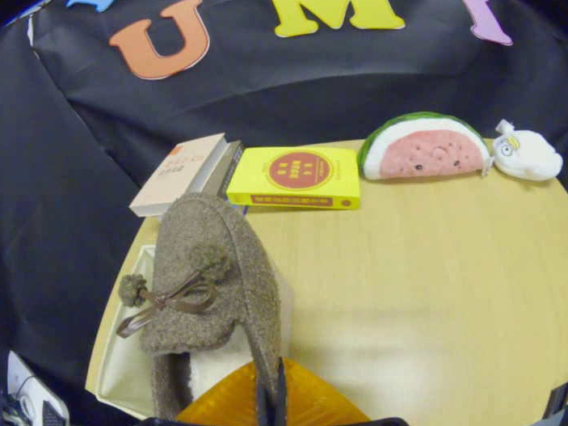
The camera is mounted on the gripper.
(1) At which pixel can you see the watermelon plush, and how far away, in inches?
Solution: x=424, y=149, 18 in
(2) Give the depth of the beige book relative to the camera. (in inches) Tell me briefly.
Solution: 23 in from the camera.
(3) What distance is the white storage box located at x=119, y=365 from the camera at in inches? Tell me briefly.
Solution: Roughly 9 in from the viewpoint.
(4) So how far away from us is the wooden table located at x=444, y=288 in this picture in inches? Tell me briefly.
Solution: Close to 13 in.
